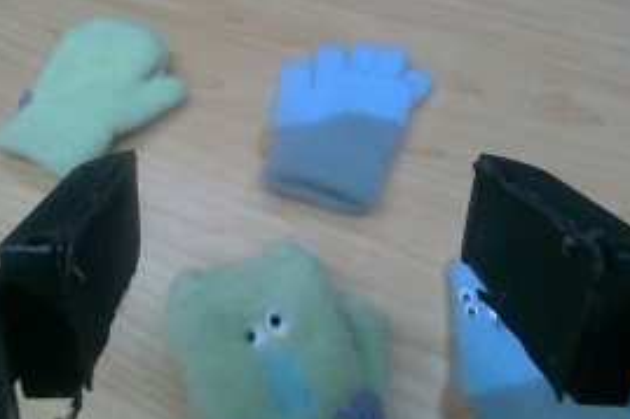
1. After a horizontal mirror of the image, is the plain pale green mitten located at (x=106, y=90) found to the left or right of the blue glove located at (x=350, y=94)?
right
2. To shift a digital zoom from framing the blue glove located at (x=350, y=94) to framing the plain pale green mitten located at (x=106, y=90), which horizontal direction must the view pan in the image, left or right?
left
